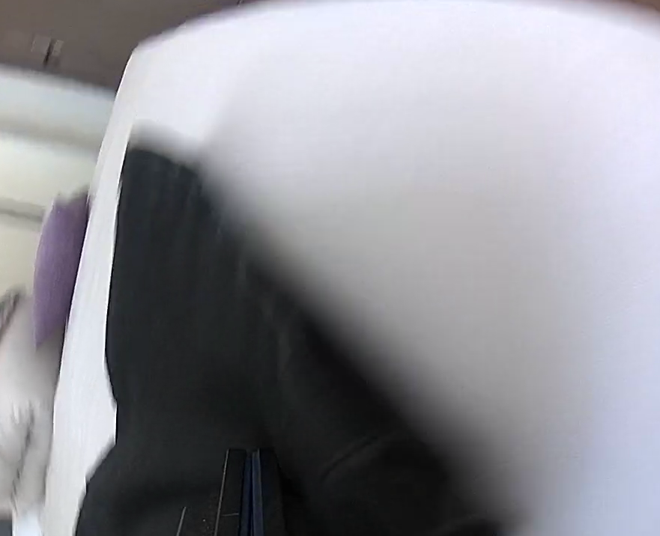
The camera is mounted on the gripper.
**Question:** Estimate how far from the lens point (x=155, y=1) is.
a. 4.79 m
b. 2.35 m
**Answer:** b. 2.35 m

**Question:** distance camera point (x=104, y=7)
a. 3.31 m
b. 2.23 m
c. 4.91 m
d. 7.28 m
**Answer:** b. 2.23 m

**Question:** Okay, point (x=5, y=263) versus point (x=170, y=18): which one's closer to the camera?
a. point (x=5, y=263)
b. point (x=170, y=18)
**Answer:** a. point (x=5, y=263)

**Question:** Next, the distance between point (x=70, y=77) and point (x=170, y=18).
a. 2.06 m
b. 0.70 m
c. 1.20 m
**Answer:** b. 0.70 m

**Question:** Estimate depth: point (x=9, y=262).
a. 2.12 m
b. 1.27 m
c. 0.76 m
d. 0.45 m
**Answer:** a. 2.12 m

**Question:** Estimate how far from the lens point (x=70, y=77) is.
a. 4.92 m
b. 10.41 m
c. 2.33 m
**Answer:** c. 2.33 m

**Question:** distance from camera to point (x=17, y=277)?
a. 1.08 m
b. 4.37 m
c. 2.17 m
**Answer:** c. 2.17 m

